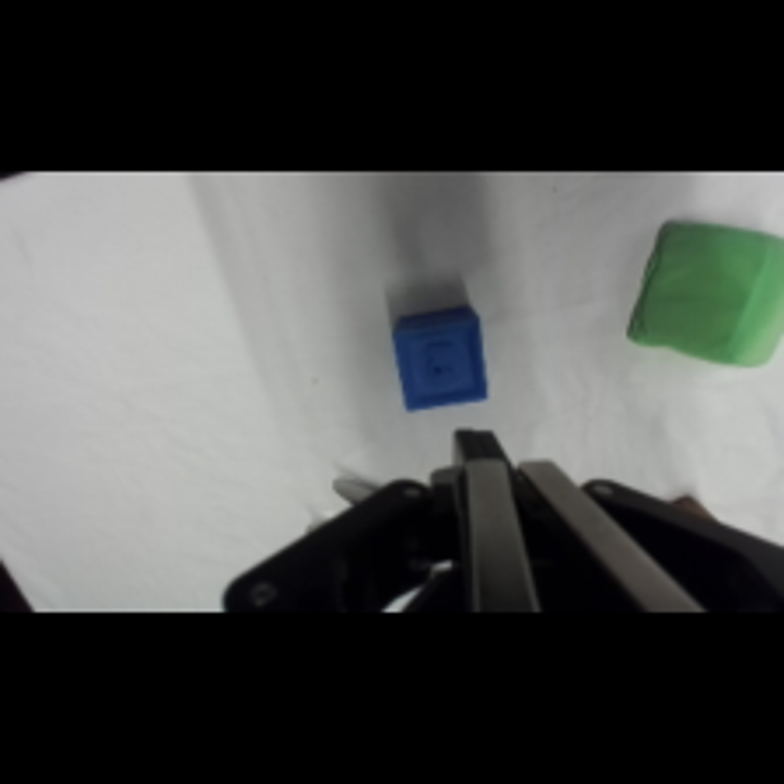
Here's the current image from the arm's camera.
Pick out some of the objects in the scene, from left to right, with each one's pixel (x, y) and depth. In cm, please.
1. silver metal object: [355, 491]; 35.9 cm
2. blue cube: [439, 355]; 27.0 cm
3. brown object: [691, 505]; 34.0 cm
4. green block: [715, 295]; 26.6 cm

